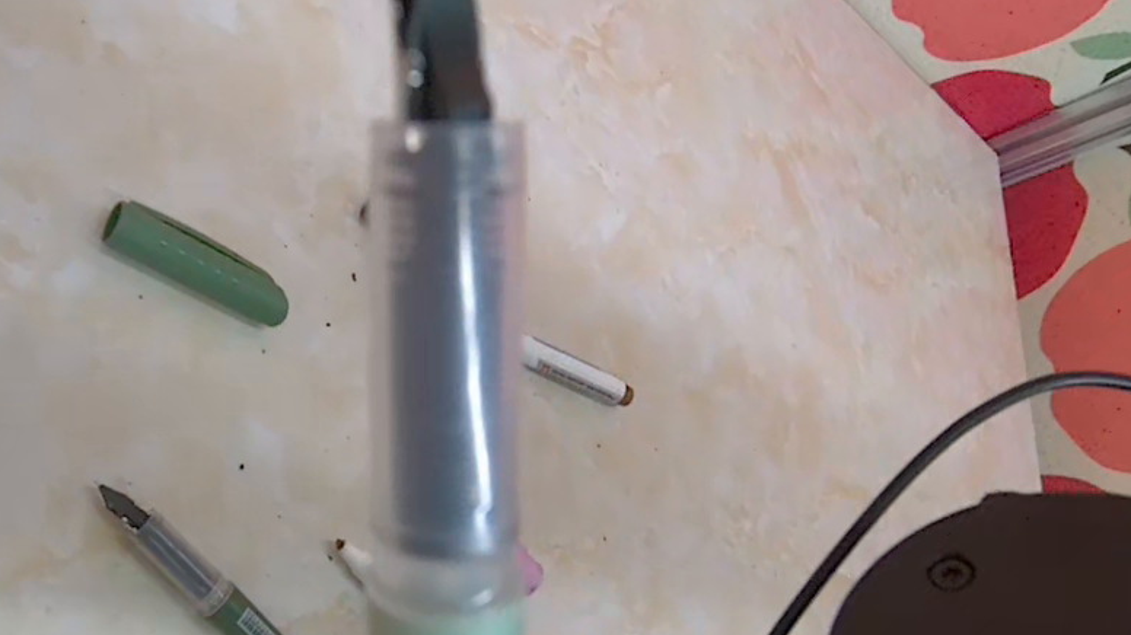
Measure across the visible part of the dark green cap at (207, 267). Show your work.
True size ≈ 5.9 cm
Endpoints: (106, 217), (289, 308)
Apparent size = sqrt((289 - 106)^2 + (308 - 217)^2) = 204 px
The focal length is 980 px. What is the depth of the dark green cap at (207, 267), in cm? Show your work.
Distance from the camera = focal length * true size / apparent size = 980 * 5.9 / 204 = 28.3 cm
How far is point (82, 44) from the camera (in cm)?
29.0
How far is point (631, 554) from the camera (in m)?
0.415
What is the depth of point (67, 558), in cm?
25.9
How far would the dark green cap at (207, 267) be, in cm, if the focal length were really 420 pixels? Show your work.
Distance from the camera = focal length * true size / apparent size = 420 * 5.9 / 204 = 12.1 cm
